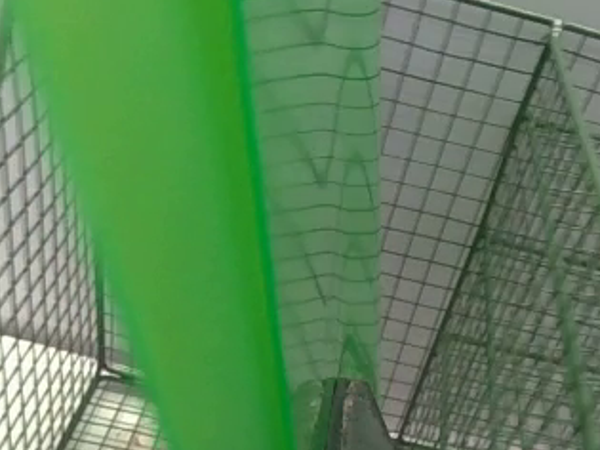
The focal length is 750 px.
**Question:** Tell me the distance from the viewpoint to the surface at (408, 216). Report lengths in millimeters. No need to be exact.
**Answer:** 362

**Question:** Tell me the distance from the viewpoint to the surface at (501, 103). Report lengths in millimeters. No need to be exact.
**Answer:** 330

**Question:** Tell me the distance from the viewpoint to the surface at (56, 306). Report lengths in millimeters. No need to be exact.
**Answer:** 380

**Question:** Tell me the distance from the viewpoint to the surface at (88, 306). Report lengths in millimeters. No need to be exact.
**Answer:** 405

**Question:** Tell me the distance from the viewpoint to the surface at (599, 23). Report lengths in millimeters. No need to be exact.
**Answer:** 318

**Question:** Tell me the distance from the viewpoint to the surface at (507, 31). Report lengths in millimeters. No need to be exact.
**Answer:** 320

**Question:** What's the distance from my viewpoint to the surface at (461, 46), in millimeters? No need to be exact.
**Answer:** 324

